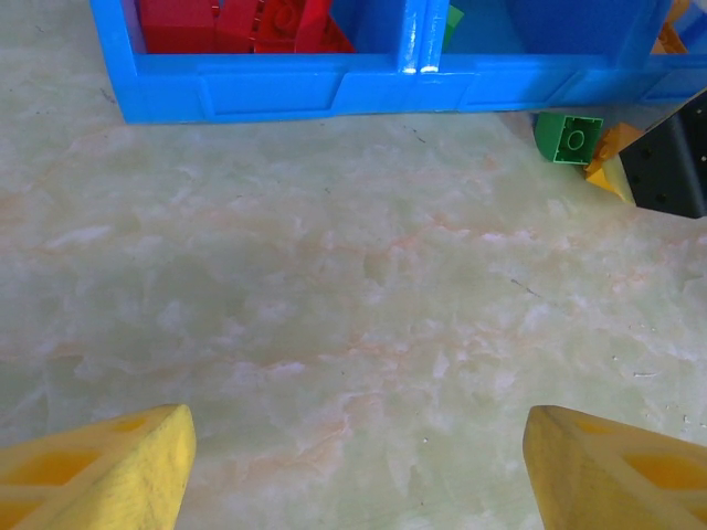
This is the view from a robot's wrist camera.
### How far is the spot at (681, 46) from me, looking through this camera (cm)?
Estimated at 35.9cm.

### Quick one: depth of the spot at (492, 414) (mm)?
234mm.

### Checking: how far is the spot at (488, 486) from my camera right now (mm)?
Roughly 220mm from the viewpoint.

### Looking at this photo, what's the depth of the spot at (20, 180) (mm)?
Looks like 221mm.

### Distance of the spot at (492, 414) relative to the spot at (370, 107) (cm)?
~18.7cm

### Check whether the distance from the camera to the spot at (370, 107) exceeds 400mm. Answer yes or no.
No

